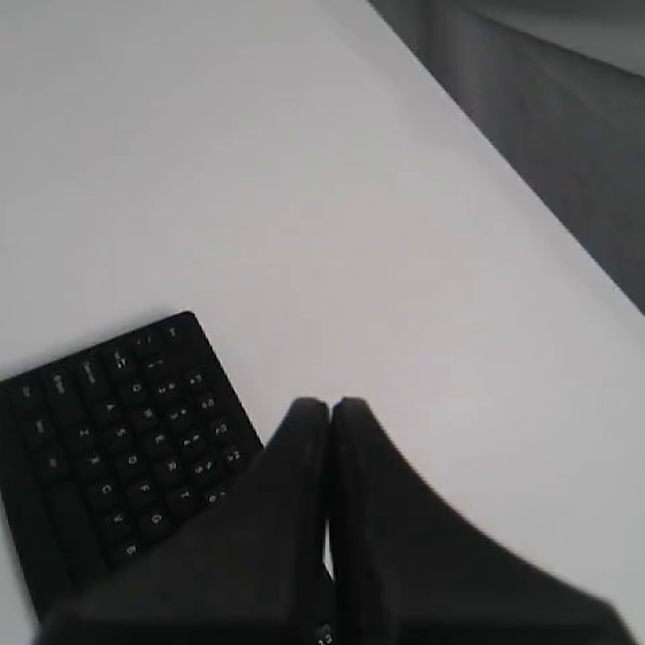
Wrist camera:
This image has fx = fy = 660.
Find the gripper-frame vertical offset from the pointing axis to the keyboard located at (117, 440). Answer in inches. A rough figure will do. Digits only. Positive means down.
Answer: 6
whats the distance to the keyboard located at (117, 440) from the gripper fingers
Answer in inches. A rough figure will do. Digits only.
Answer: 12
